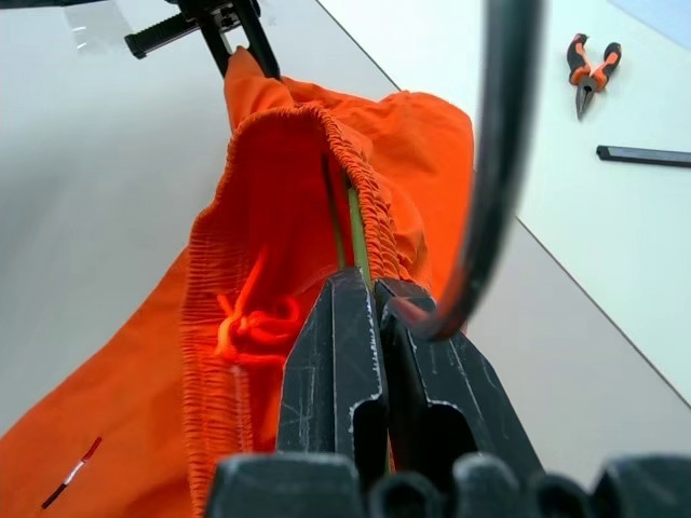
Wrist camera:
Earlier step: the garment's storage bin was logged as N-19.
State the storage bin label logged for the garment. N-19
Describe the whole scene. A dark gripper reaches toward a bright orange garment with a gathered elastic edge and a tied cord, lying on a pale surface. Another dark gripper or tool touches the fabric at the top. A pair of pliers and a dark bar lie on a white surface at the right.
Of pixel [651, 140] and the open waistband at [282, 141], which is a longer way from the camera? Pixel [651, 140].
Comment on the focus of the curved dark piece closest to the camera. Blurry, out of focus
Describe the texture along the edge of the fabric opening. Gathered, ribbed ruffles
